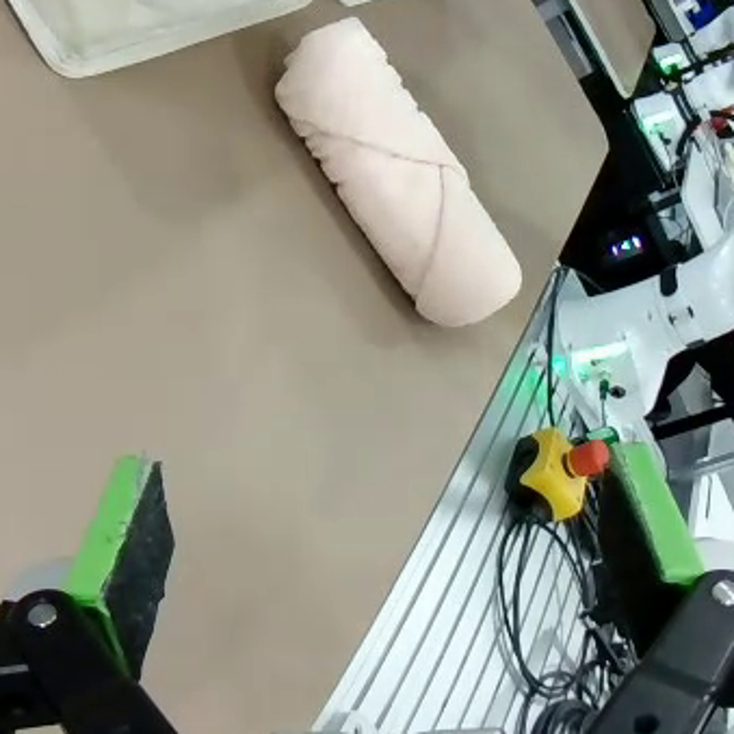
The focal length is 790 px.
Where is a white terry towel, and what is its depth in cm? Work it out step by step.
Position in the image: (390, 165)
Endpoints: (303, 37), (488, 312)
Size in the image = √((488 - 303)² + (312 - 37)²) = 331 px
Physical size ≈ 21.0 cm
Depth = focal length × physical size / size in the image = 790 × 21.0 / 331 = 50.1 cm
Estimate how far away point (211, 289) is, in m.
0.398
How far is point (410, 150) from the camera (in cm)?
49.1
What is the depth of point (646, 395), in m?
1.039
